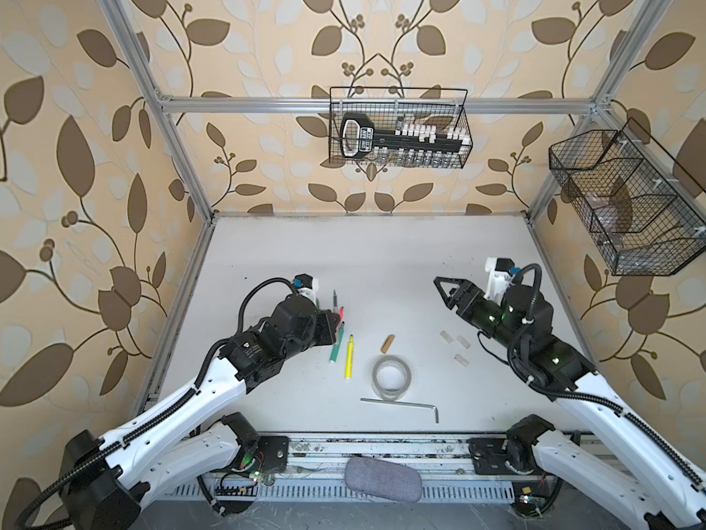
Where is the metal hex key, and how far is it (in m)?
(403, 403), 0.823 m
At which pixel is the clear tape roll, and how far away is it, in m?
(392, 377), 0.863 m
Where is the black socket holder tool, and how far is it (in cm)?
(359, 138), 85.3 cm
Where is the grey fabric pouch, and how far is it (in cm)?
(377, 478), 69.4 cm
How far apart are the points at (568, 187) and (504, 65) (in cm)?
35.0
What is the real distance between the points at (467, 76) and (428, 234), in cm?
50.3
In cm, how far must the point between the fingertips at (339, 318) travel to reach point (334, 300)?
4.4
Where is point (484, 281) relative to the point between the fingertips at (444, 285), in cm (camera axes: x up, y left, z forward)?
1.5, -5.5, -8.3
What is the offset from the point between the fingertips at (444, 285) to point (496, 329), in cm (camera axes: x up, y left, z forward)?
-6.5, -5.5, -13.3
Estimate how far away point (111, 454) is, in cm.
41.1
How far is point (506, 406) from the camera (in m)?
0.822
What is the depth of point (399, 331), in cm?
94.0
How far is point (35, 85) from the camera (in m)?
0.608
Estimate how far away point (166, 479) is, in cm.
50.0
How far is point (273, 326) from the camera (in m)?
0.572
